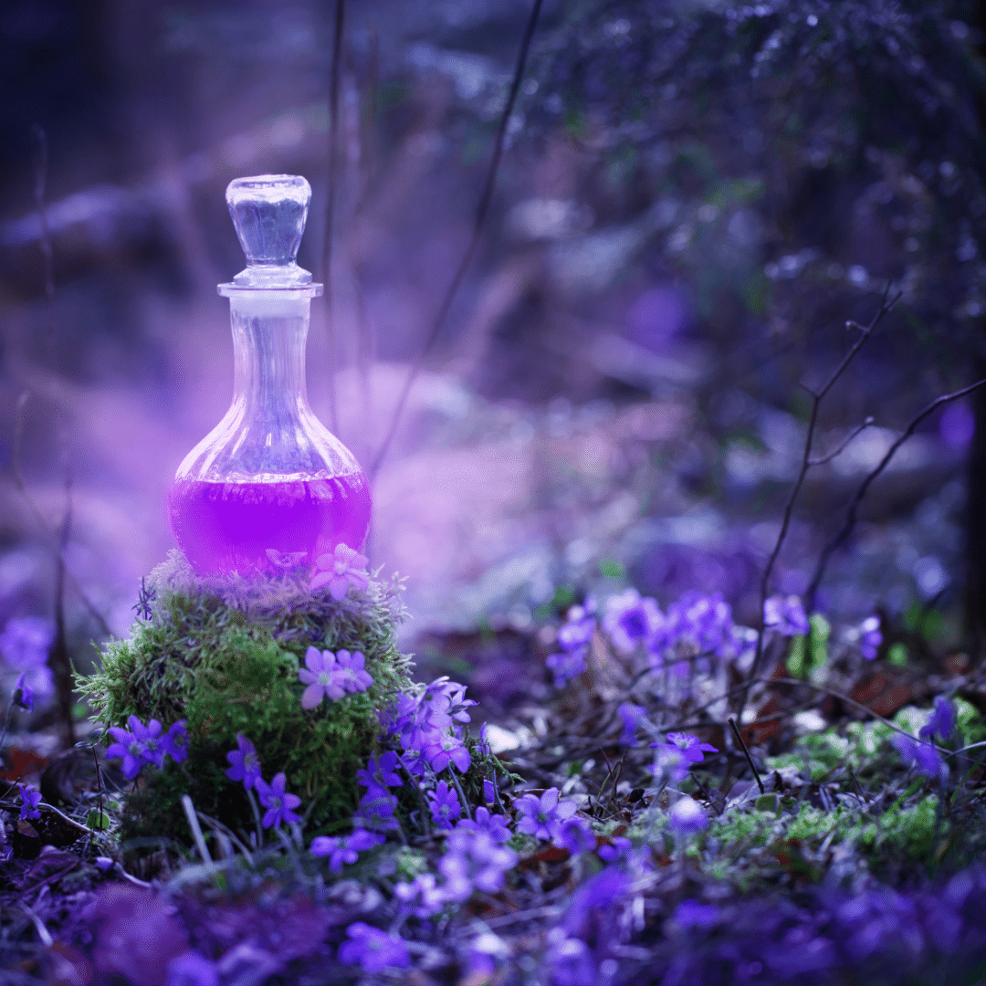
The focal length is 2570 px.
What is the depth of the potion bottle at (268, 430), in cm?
123.3
